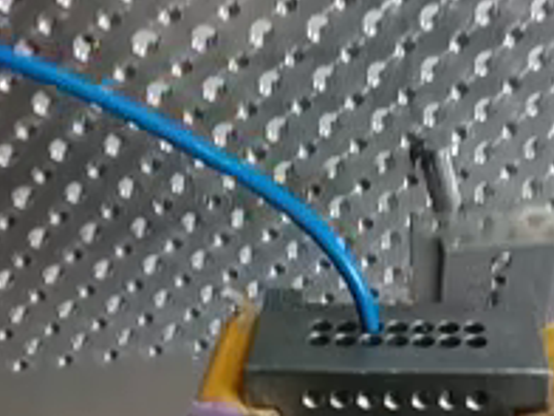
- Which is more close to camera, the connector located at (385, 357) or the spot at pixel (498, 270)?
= connector located at (385, 357)
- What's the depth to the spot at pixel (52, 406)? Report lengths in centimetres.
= 41.8
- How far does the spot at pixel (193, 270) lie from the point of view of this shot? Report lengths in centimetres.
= 36.8
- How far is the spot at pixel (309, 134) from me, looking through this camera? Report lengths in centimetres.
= 32.7
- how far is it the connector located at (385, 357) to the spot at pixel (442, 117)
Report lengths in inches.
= 8.6
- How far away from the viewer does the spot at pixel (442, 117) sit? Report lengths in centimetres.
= 32.3
